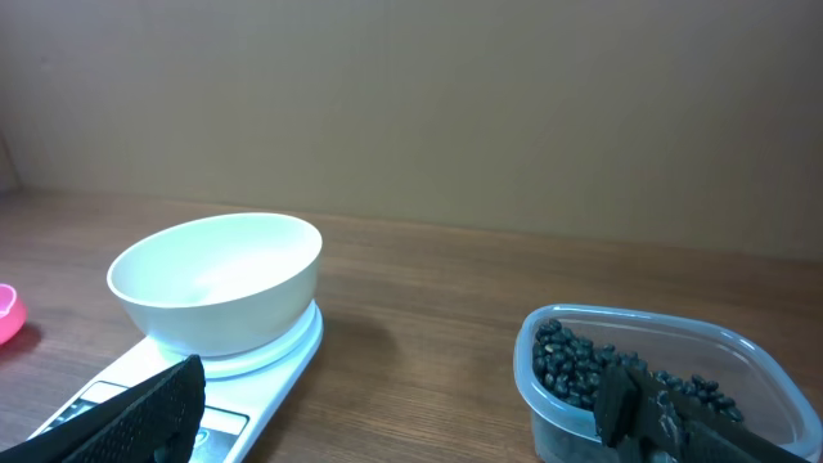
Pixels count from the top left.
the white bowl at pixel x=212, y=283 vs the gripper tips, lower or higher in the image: Higher
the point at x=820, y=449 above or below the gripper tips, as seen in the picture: Below
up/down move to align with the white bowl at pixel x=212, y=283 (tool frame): Down: 0.142 m
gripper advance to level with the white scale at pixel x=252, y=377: 0.173 m
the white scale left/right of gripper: Left
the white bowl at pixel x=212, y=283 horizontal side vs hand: Left
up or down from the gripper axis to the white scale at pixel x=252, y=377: Down
